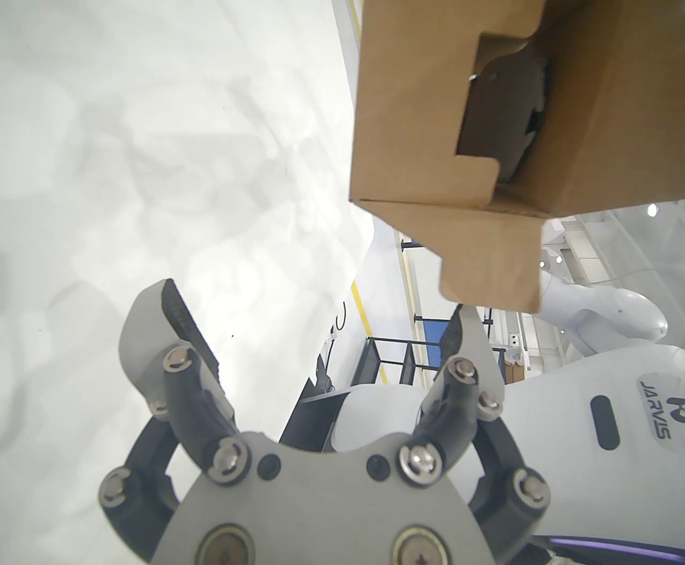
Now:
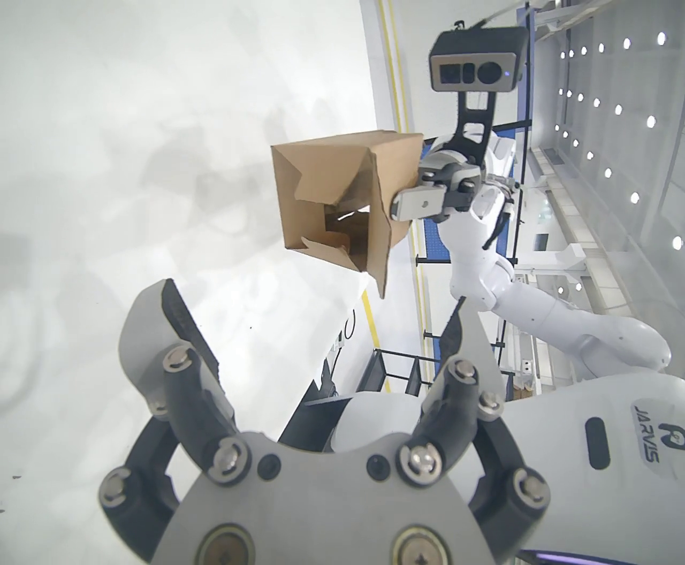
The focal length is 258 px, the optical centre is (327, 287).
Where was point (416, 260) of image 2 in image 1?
[402, 245]
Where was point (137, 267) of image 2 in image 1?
[88, 282]
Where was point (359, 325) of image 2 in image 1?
[350, 315]
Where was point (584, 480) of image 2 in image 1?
[593, 462]
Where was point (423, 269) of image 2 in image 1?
[409, 254]
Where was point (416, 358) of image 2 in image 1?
[409, 343]
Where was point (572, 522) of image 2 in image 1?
[584, 506]
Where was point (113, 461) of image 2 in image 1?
[88, 504]
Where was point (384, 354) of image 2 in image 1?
[377, 341]
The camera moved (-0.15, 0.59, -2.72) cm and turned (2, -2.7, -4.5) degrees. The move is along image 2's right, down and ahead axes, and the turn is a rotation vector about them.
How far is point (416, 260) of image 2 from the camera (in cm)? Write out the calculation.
In image 1: (402, 245)
Lens distortion: small
Without the rotation = (402, 245) rotated by (-2, 2.7, 4.5) degrees = (418, 260)
Parallax in x = 418 - 416 = 2 px, too small to triangulate
Depth by eye ≈ 346.7 cm
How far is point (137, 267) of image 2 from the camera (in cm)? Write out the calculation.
In image 1: (88, 282)
Lens distortion: too large to triangulate
Depth by eye ≈ 20.1 cm
